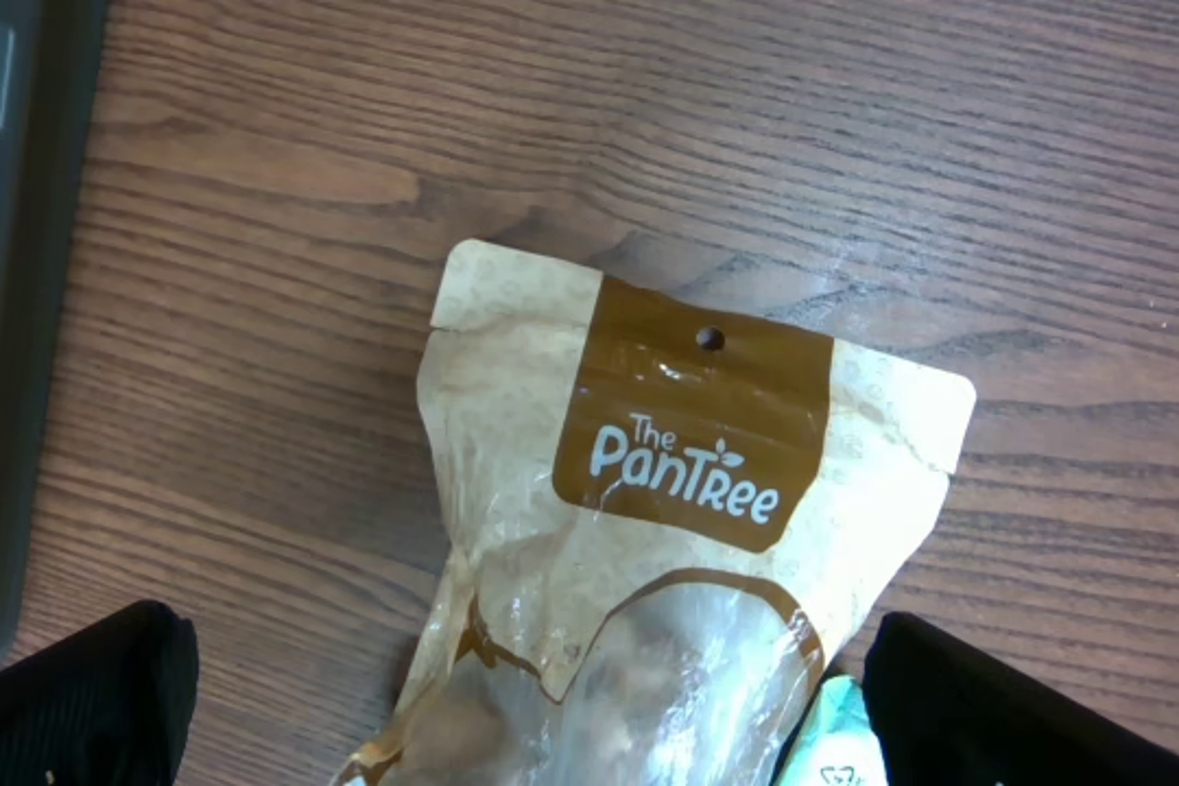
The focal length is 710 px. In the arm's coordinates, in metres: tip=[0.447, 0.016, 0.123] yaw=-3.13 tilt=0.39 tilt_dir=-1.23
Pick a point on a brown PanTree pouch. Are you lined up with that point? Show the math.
Brown PanTree pouch: at (697, 457)
Going straight down, the gripper lands at: (564, 497)
Gap right in the picture ≈ 0.034 m
Gap up in the picture ≈ 0.011 m
Picture right, in the arm's axes = (cos(yaw), sin(yaw)) = (cos(-3.13), sin(-3.13)) = (-1.000, -0.012)
Picture up, in the arm's axes = (-sin(yaw), cos(yaw)) = (0.012, -1.000)
Move = gap right × picture right + gap up × picture up = 0.034 × (-1.000, -0.012) + 0.011 × (0.012, -1.000) = (-0.034, -0.011) m
Goal = tip + move = (0.447, 0.016) + (-0.034, -0.011) = (0.413, 0.005) m
Length of the move = √((-0.034)² + (-0.011)²) = 0.036 m
Lined up (within 0.02 m)? 0.036 ≥ 0.02, so no
